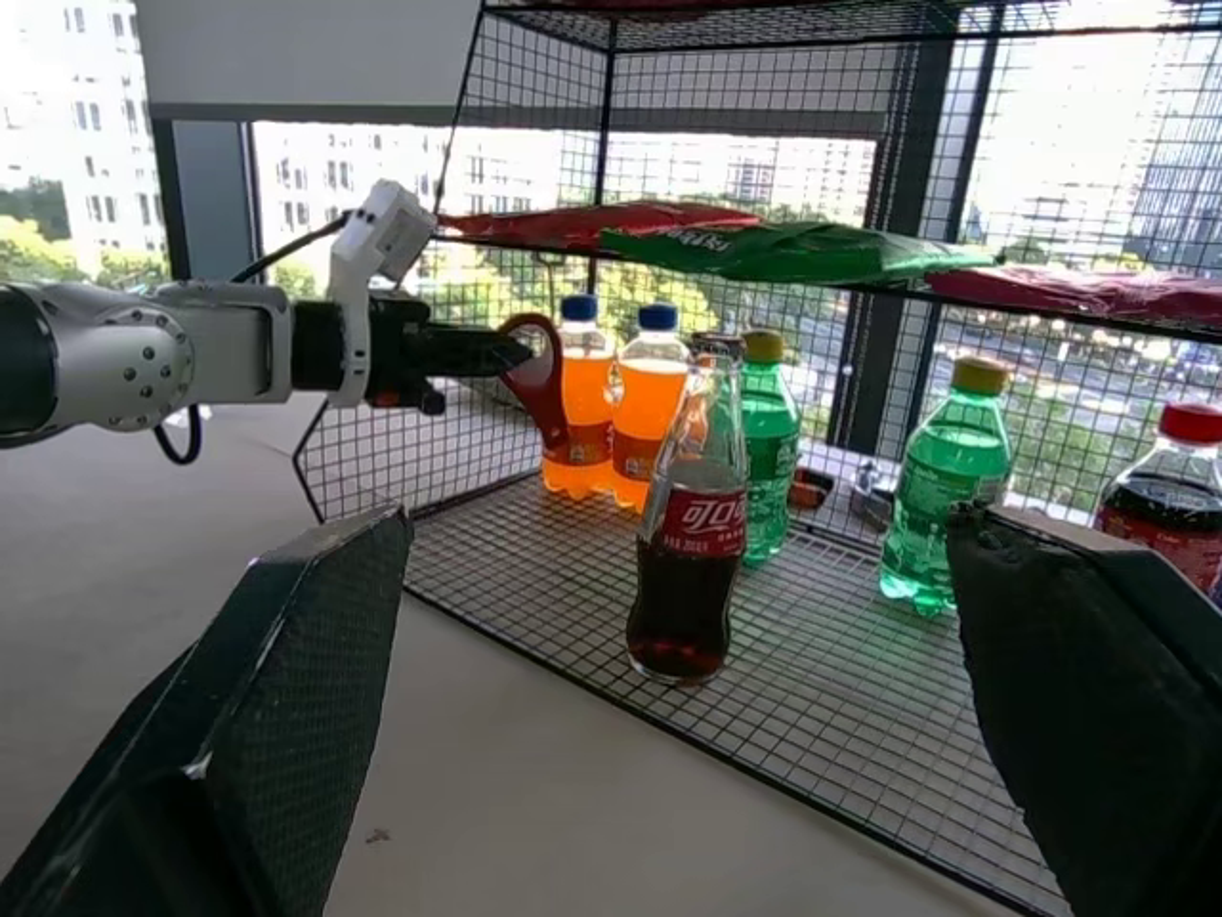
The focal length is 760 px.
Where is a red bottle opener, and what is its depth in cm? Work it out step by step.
Position in the image: (531, 381)
Edge pixels: (505, 383), (560, 379)
Size in pixels = sqrt((560 - 505)**2 + (383 - 379)**2) = 55 px
Actual size ~ 3.7 cm
Depth = focal length * actual size / size in pixels = 760 * 3.7 / 55 = 51.1 cm
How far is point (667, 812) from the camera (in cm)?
32.0
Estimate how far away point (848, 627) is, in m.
0.459
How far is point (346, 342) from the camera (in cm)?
40.4
